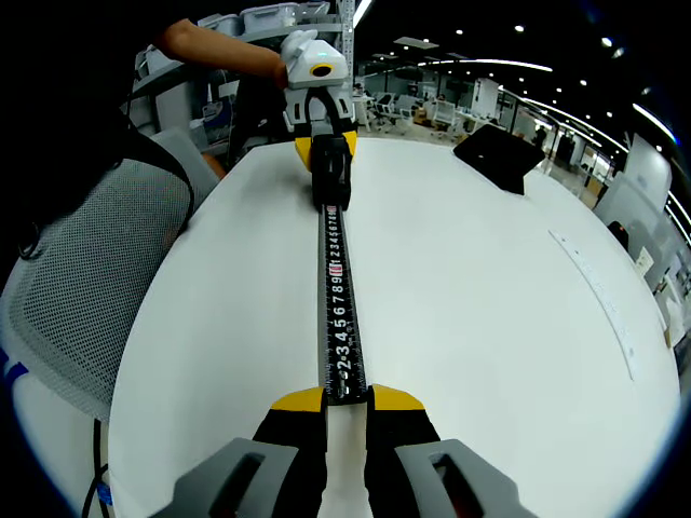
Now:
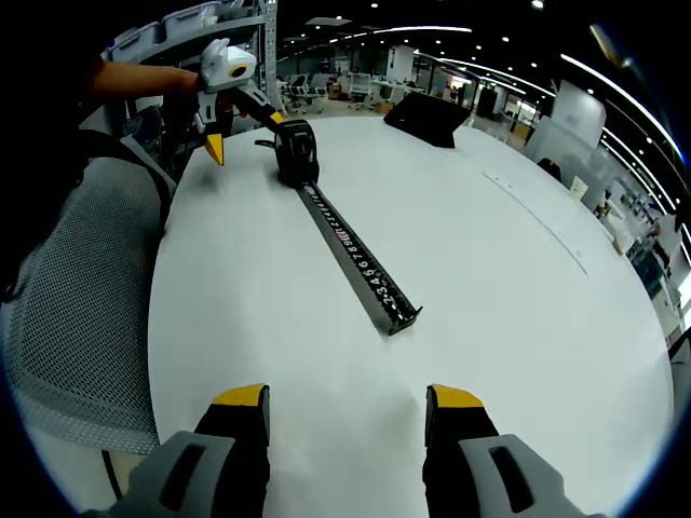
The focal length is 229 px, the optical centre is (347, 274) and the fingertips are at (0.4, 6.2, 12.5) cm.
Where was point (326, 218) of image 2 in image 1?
[328, 245]
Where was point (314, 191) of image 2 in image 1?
[335, 216]
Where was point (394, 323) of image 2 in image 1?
[332, 396]
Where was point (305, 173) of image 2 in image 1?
[329, 194]
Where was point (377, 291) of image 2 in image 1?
[335, 350]
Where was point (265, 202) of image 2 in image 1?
[287, 216]
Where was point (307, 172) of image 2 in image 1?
[333, 193]
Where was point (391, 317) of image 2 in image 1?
[332, 388]
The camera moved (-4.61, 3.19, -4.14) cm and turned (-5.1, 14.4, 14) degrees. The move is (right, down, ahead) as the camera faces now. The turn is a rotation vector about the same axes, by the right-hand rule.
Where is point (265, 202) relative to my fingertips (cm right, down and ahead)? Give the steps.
Match in image 1: (287, 216)
Lens distortion: small
With the camera's turn undone = (287, 216) rotated by (5.1, -14.4, -14) degrees = (200, 212)
Shift in x = 200 - 265 = -65 px
Pixels from centre = 200 - 347 = -147 px
Depth = (focal length * move right - pixels from centre * move ahead) / shift = (229 * (-4.61) - (-147) * (-4.14)) / (-65) = (-1055.69 - 608.58) / (-65) = -1664.27 / (-65) = 25.6 cm
Right of the camera ~ -10.1 cm
Down from the camera ~ -8.8 cm
From the fingertips = (right, down, depth) - fingertips = (-10.1, -8.8, 25.6) - (0.4, 6.2, 12.5) = (-10.5, -15.0, 13.1) cm
Is that point where the fingertips would close? no
